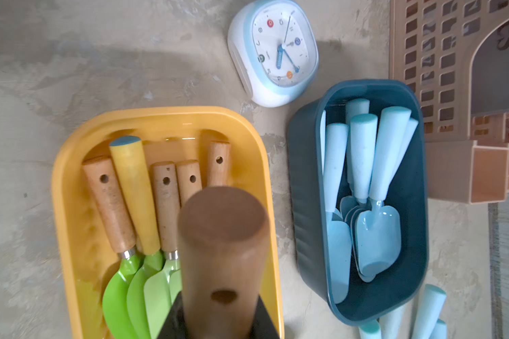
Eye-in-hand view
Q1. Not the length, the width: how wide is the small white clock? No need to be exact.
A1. 4 inches

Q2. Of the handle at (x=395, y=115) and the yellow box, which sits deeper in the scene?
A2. the handle

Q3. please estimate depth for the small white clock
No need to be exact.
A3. 9 inches

